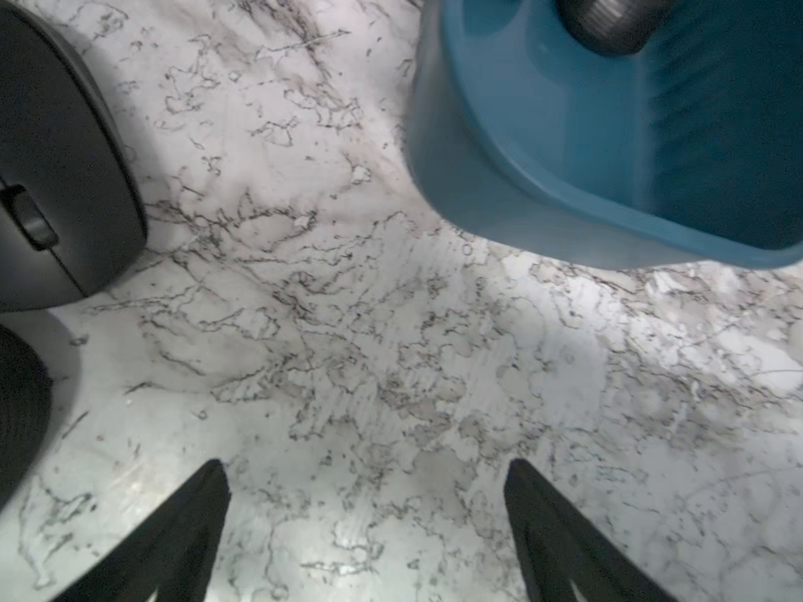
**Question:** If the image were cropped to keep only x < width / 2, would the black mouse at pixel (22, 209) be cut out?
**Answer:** no

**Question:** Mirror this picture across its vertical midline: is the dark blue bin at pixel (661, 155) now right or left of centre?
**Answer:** left

